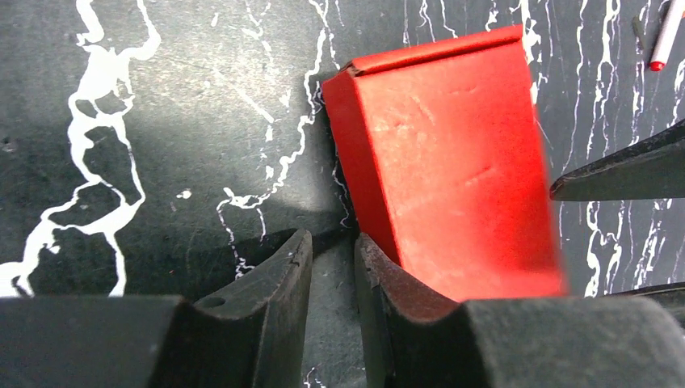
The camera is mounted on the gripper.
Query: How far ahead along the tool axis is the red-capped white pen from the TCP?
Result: 19 cm.
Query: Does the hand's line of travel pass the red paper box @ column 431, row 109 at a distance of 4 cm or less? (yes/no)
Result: No.
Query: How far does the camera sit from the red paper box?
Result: 13 cm.
